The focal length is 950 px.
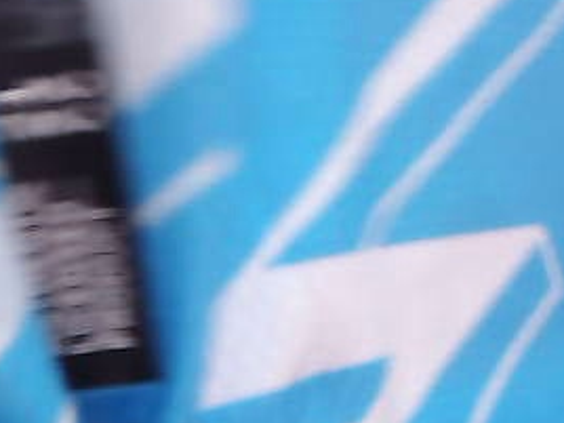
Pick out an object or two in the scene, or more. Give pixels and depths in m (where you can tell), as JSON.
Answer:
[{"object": "blue cloth", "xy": [392, 329], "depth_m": 0.140}, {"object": "black label", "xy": [57, 139]}]

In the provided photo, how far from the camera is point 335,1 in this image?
14.0cm

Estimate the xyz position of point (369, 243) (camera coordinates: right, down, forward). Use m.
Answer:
(0.012, 0.005, 0.138)

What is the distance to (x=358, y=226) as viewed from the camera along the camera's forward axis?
13.8 cm

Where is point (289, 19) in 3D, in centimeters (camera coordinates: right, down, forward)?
(0.1, -2.6, 13.4)

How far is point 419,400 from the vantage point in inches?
5.59

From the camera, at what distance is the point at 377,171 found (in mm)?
141

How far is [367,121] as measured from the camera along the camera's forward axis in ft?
0.464

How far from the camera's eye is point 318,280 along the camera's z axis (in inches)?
5.15

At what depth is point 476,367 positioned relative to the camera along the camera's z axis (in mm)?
152

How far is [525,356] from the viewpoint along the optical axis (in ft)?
0.523
